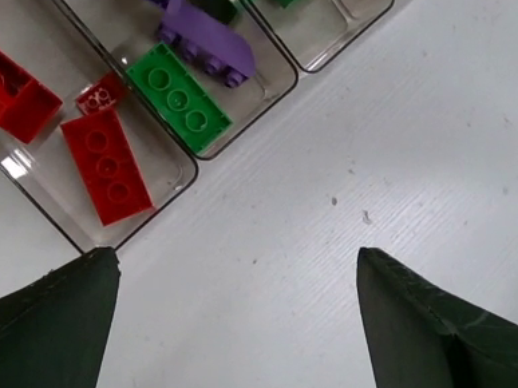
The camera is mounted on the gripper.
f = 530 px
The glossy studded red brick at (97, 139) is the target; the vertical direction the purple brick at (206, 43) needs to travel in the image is down.
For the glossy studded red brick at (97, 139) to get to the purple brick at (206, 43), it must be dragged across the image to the right.
